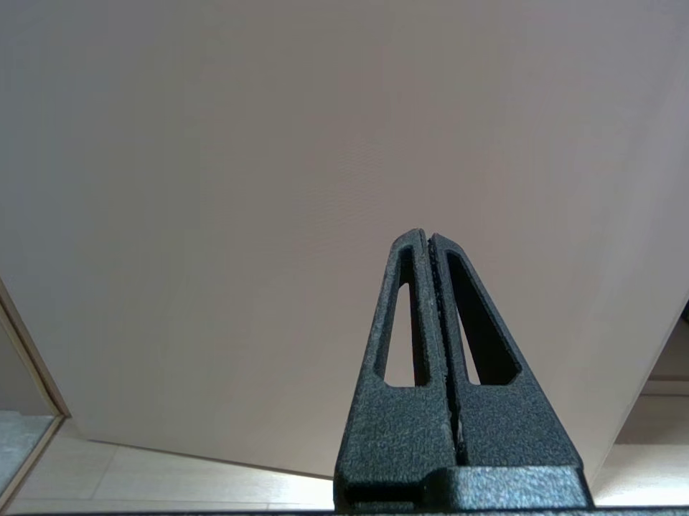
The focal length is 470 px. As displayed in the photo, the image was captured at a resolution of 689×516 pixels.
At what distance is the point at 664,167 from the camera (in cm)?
46.1

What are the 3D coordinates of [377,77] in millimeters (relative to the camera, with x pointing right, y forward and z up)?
(33, 478, 182)

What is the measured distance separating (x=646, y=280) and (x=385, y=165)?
34.0 centimetres

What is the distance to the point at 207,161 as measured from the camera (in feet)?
1.857

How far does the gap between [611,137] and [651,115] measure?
0.039 m

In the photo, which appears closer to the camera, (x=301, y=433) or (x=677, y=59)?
(x=677, y=59)

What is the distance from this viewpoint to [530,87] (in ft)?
1.474

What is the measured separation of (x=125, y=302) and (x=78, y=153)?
0.754ft

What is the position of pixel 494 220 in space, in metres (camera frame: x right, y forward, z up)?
(0.173, 0.533, 0.044)

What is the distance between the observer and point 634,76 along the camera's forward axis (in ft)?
1.390

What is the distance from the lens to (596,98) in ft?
1.446

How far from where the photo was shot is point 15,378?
909 millimetres

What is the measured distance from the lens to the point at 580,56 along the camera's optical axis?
1.395ft

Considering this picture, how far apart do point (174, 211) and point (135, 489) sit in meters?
0.568

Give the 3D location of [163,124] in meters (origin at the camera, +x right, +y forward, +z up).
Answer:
(-0.202, 0.550, 0.150)

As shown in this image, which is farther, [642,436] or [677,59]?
[642,436]

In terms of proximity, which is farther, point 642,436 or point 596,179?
point 642,436

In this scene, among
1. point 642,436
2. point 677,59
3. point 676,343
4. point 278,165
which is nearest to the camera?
point 677,59

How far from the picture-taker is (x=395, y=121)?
0.498 m

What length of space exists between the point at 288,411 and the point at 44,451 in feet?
1.636

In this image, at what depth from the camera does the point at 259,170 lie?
22.04 inches

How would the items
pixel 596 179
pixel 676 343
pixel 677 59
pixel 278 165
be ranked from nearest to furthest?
1. pixel 677 59
2. pixel 596 179
3. pixel 278 165
4. pixel 676 343

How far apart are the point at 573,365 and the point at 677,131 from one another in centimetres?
32.9
